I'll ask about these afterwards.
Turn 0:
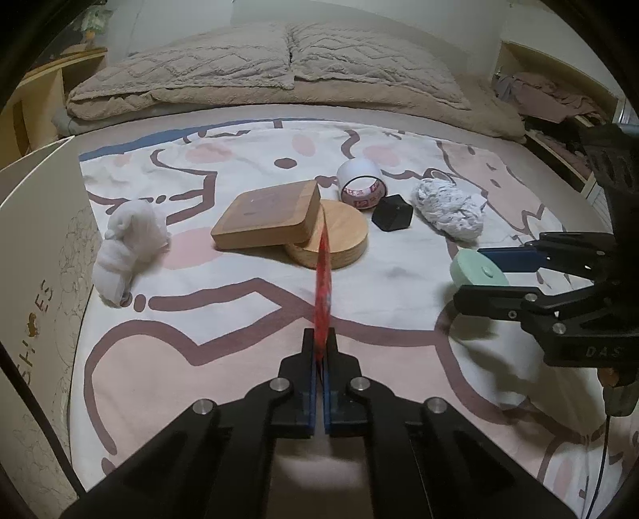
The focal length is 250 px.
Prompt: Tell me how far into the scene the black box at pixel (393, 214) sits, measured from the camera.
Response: Roughly 0.196 m from the viewpoint.

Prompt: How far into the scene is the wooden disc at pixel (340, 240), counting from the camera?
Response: The wooden disc at pixel (340, 240) sits about 0.167 m away.

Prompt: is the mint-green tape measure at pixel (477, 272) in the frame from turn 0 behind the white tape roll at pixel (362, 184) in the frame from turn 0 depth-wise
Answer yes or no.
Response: no

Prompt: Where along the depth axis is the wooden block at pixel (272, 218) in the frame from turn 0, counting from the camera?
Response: Estimated at 0.157 m.

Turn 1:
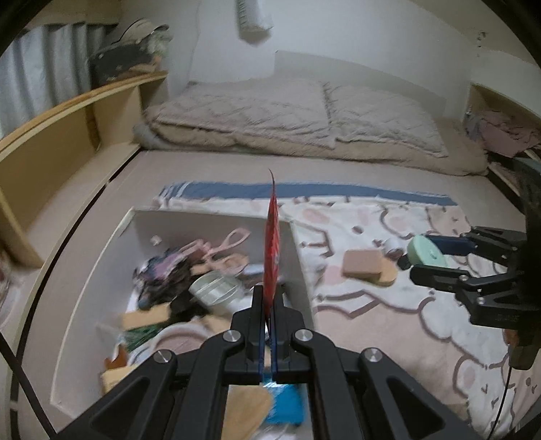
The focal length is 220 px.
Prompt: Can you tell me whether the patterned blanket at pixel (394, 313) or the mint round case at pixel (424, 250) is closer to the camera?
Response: That would be the mint round case.

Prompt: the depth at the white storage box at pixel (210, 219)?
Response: 0.327 m or so.

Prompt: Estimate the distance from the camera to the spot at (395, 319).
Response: 0.308 m.

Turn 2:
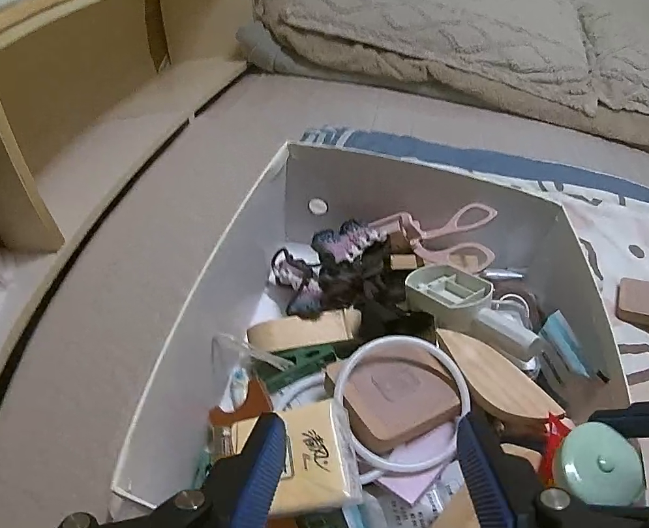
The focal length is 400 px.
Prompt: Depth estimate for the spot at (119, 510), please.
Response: About 0.223 m from the camera.

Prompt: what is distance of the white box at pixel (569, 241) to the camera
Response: Maybe 0.293 m.

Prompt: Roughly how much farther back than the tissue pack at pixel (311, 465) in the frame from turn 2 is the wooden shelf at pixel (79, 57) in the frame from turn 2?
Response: That's about 0.437 m.

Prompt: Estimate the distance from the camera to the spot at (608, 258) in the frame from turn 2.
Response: 0.410 m from the camera.

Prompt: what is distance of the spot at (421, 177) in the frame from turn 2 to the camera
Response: I'd say 0.342 m.

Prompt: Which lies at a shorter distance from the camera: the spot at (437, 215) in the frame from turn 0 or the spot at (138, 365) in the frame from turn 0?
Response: the spot at (138, 365) in the frame from turn 0

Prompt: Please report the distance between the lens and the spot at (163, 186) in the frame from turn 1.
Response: Approximately 0.572 m.

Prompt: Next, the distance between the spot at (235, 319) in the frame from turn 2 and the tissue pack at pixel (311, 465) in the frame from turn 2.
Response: It's about 0.136 m.

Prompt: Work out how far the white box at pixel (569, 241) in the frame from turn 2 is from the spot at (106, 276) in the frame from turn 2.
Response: approx 0.467 m

